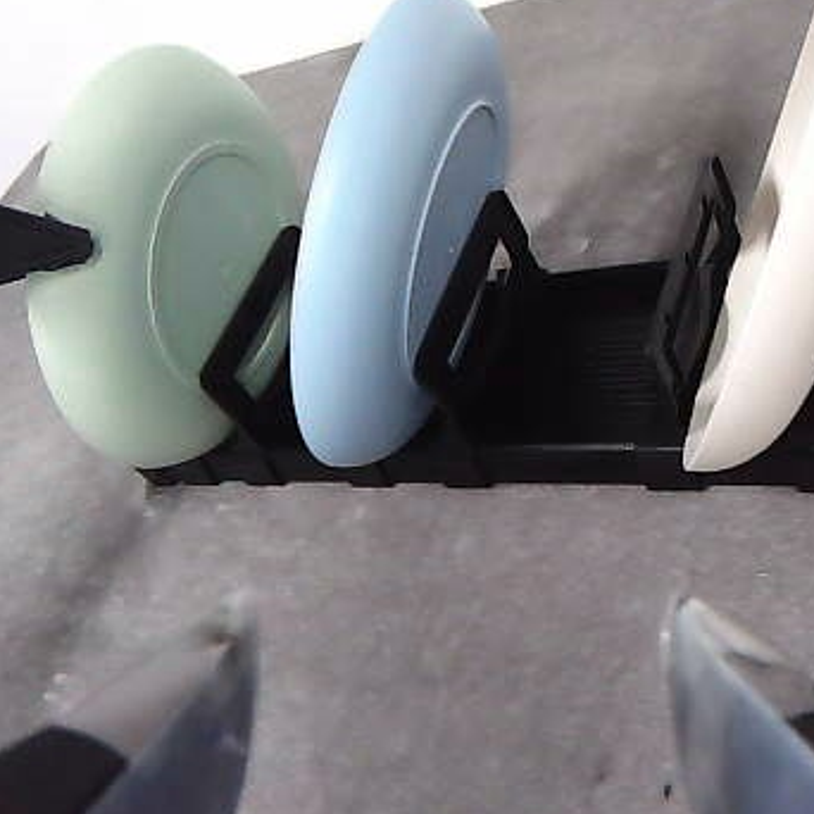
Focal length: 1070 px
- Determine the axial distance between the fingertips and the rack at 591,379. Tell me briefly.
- About 335 mm.
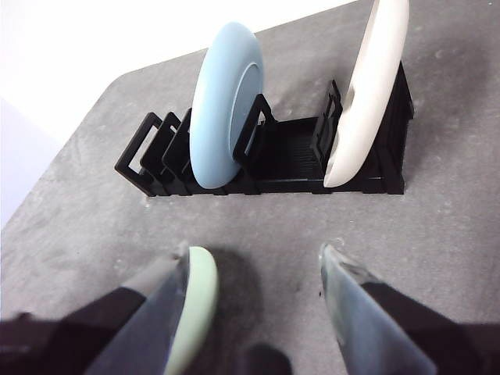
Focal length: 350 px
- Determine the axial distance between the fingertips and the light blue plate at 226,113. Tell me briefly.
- About 248 mm.
